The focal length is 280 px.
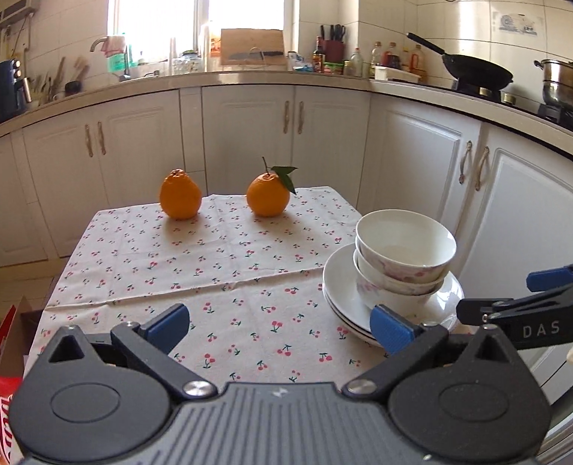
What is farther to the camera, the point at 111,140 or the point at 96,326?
the point at 111,140

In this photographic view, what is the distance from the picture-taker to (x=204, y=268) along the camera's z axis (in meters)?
0.39

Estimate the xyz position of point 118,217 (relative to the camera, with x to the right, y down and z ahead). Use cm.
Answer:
(-34.5, -3.2, 49.6)

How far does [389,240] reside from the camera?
1.013ft

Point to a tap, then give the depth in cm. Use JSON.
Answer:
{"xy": [99, 40], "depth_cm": 85.4}

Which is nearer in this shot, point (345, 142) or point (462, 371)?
point (462, 371)

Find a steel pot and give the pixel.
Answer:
(563, 83)

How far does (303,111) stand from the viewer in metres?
1.10

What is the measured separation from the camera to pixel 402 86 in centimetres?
87.2

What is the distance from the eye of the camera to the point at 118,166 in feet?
3.18

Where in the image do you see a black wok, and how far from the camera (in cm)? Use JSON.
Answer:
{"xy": [477, 73], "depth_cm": 70.6}

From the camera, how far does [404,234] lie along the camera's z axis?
0.31m

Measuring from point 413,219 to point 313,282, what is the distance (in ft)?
0.51

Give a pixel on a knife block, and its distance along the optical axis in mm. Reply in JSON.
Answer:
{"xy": [333, 46], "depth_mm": 1314}

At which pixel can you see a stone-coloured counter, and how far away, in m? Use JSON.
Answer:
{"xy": [268, 76], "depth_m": 0.952}

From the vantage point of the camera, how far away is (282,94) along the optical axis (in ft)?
3.42

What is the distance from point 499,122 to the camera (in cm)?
53.7

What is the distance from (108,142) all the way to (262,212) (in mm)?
840

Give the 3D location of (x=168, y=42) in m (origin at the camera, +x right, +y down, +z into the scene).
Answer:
(-0.618, -1.023, 1.133)

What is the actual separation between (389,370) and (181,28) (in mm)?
1744

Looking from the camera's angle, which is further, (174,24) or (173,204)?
(174,24)

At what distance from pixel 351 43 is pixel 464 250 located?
1.22 metres
